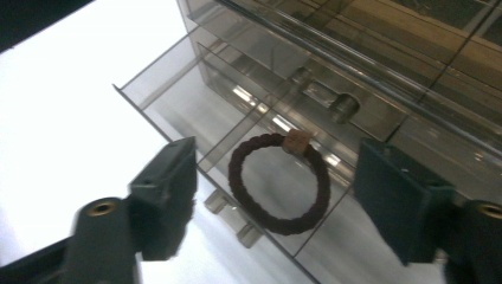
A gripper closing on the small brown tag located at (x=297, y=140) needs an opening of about 0.013 m.
